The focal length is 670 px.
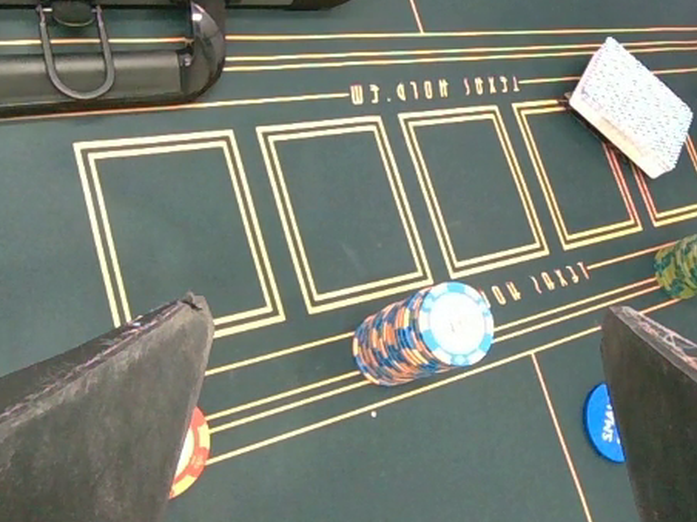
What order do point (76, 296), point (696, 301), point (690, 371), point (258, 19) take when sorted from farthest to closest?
point (696, 301) → point (258, 19) → point (76, 296) → point (690, 371)

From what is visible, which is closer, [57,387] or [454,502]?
[57,387]

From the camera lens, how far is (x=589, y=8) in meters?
0.509

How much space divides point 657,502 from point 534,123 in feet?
1.231

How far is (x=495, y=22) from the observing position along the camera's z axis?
0.464 meters

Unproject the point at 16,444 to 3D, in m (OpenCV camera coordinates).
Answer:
(-0.041, 0.023, 0.089)

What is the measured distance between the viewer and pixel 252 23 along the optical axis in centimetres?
39.1

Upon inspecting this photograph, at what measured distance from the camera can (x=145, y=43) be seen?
353mm

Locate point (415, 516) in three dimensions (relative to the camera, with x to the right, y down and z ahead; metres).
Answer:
(0.035, 0.132, 0.345)

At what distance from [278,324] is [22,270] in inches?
4.63

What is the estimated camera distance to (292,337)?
348 millimetres

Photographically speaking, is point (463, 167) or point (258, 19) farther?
point (463, 167)

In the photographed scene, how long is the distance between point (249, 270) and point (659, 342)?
10.24 inches

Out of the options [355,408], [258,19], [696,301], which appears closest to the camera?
[355,408]

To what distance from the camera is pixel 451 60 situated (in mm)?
440

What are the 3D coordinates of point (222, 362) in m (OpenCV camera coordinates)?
(-0.059, 0.049, 0.332)

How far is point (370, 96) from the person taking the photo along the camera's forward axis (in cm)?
40.7

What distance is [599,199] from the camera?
455 millimetres

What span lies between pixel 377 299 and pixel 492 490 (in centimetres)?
12.3

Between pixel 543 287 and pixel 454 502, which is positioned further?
pixel 543 287

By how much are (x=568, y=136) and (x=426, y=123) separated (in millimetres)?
116

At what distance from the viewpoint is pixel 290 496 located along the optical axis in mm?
326

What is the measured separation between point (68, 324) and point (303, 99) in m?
0.174
